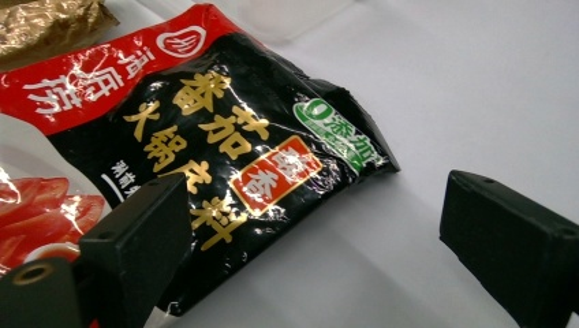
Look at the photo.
<question>Which is closest to the camera between the spot at (238, 176) and the spot at (525, 175)?</question>
<answer>The spot at (238, 176)</answer>
<question>I'd like the distance from the camera to the pack at (226, 157).</question>
<answer>11.1 cm</answer>
<question>Where along the depth axis is the spot at (66, 137), counting from the camera?</question>
<answer>12.6 cm</answer>
<question>how far is the spot at (525, 175) from the pack at (226, 157) in real life</question>
<answer>15.2 cm</answer>
<question>I need to know: is the spot at (307, 222) nearer the camera than the spot at (219, 138) is?</question>
<answer>No</answer>
